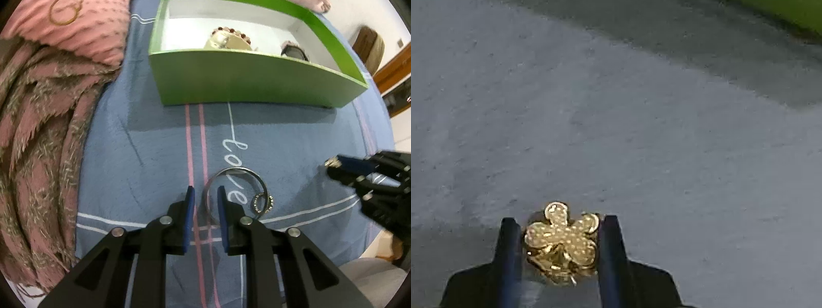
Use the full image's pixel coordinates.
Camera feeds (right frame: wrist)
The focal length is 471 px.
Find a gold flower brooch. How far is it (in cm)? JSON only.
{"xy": [561, 240], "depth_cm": 12.5}
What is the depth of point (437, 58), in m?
0.152
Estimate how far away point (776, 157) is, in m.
0.134
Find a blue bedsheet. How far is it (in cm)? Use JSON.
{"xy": [761, 189], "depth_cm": 13.2}
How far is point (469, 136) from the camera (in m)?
0.145
